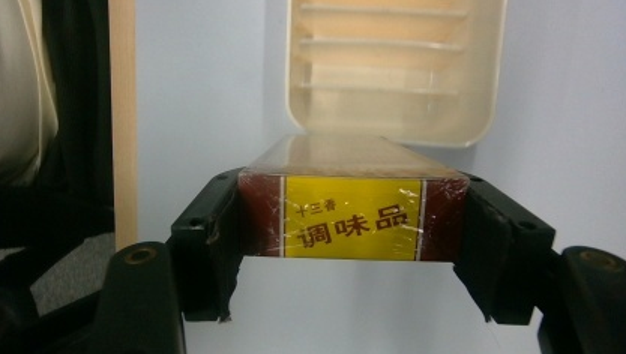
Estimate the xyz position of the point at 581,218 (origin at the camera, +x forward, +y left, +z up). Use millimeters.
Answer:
(324, -268, -41)

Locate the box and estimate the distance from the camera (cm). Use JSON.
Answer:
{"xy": [353, 218], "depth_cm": 7.7}

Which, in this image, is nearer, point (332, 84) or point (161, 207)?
point (332, 84)

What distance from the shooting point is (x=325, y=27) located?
0.251 metres

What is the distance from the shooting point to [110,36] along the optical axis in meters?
0.298

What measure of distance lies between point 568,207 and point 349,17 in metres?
0.284

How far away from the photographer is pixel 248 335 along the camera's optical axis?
1.132 feet

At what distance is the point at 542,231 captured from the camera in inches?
2.52

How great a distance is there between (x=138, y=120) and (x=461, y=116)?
284 mm

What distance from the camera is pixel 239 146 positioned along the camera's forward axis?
1.024 feet

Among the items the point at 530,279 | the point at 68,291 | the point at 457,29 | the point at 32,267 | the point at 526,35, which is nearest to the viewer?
the point at 530,279

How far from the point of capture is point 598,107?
306 millimetres

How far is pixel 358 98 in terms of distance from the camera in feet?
0.992

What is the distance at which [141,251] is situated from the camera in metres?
0.069

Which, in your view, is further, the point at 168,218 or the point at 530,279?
the point at 168,218

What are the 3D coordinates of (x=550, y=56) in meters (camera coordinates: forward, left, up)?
(0.299, -0.218, 0.111)

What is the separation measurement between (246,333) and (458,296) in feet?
0.740

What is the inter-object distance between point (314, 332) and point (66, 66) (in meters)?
0.379
